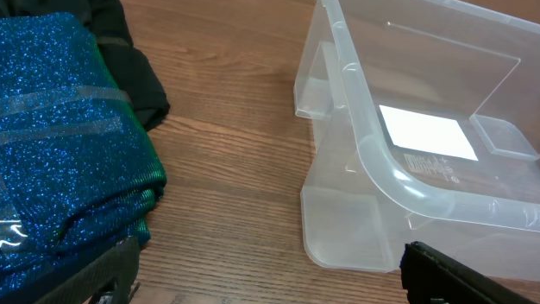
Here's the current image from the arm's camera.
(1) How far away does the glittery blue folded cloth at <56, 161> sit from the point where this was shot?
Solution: Maybe 16.8cm.
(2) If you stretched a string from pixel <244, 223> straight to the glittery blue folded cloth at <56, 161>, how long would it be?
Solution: The distance is about 13.5cm.
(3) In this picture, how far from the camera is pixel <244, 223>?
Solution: Looks like 23.0cm.
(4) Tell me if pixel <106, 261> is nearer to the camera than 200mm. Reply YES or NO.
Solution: YES
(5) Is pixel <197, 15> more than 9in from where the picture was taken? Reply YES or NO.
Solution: YES
